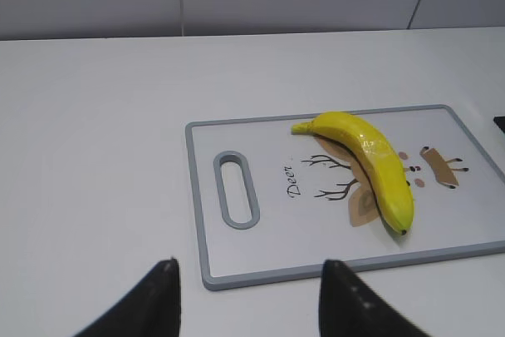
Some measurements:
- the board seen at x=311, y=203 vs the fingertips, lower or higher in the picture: higher
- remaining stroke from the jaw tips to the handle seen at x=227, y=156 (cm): 35.6
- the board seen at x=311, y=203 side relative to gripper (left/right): right
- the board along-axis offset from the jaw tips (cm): 29.9
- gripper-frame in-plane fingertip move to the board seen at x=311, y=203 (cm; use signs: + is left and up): [-7.0, -10.0]
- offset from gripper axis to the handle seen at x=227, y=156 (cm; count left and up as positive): [+2.1, -6.6]
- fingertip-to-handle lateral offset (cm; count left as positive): +2.1
